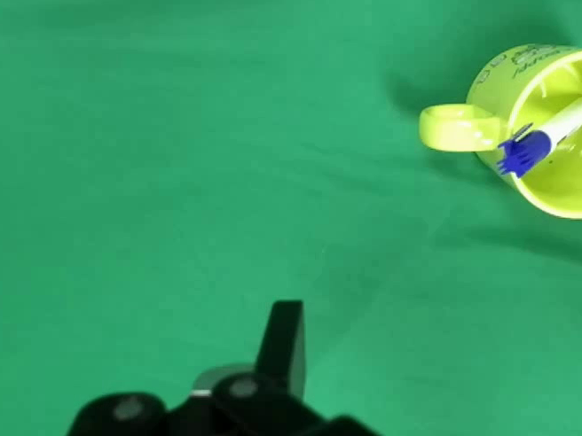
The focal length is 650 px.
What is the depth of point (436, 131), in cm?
35.0
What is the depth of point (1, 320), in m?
0.436
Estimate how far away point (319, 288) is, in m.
0.451
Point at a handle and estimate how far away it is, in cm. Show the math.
Location: (461, 128)
Endpoints: (420, 127), (505, 127)
Size in pixels = 505 - 420 = 85 px
Real size ~ 4.6 cm
Distance from the camera = focal length * real size / size in pixels = 650 * 4.6 / 85 = 35.2 cm
